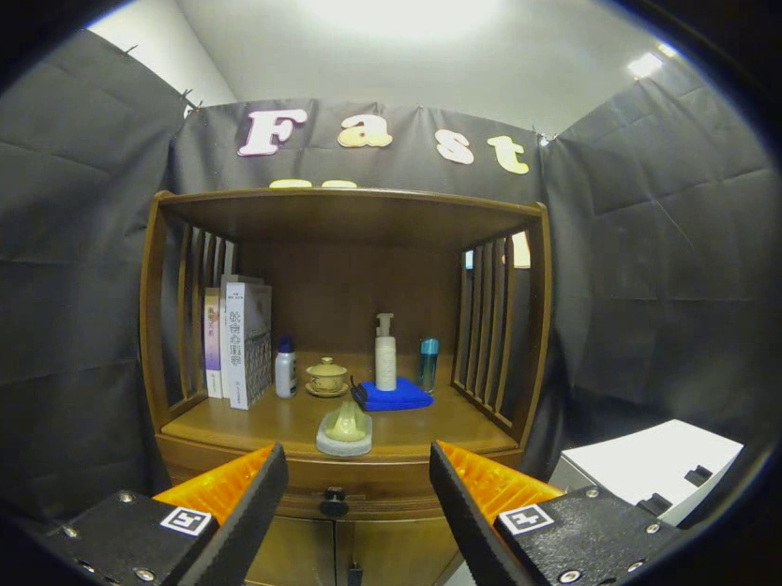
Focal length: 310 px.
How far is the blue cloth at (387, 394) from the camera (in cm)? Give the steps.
True size ≈ 12.6 cm
Opposite edges: (357, 397), (422, 391)
Size in the image = sqrt((422 - 357)^2 + (397 - 391)^2) = 65 px
Depth = focal length * true size / size in the image = 310 * 12.6 / 65 = 60.1 cm
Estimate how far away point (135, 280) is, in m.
0.855
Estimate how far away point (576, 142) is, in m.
0.876
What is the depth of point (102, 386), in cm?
68.5
